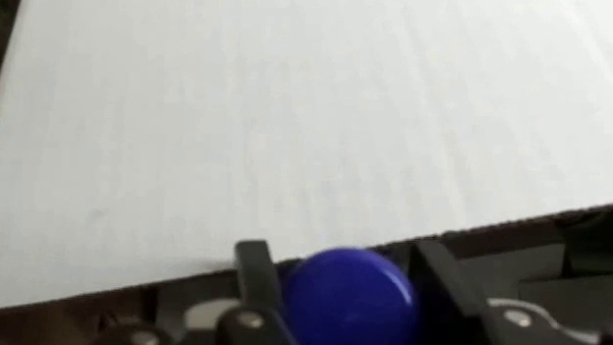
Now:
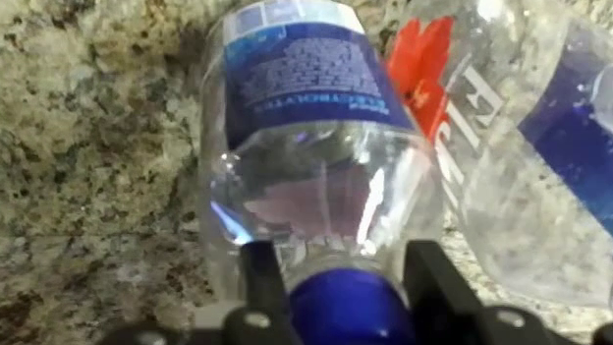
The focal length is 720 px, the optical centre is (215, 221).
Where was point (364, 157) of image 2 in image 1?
out of view
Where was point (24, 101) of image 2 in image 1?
out of view
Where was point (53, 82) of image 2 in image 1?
out of view
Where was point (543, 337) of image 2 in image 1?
on the gripper
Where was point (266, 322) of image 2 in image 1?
on the gripper
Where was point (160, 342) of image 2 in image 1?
on the gripper
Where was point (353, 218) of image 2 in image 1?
out of view
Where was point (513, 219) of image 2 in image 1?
out of view
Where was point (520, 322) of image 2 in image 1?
on the gripper
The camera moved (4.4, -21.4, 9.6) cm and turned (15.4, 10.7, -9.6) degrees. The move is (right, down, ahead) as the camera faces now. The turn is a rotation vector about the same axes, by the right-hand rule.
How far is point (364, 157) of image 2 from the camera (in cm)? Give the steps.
Same point in image 1: out of view, so can't triangulate
Estimated depth ≈ 18.2 cm
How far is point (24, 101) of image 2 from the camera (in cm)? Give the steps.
Same point in image 1: out of view, so can't triangulate
Estimated depth ≈ 30.1 cm
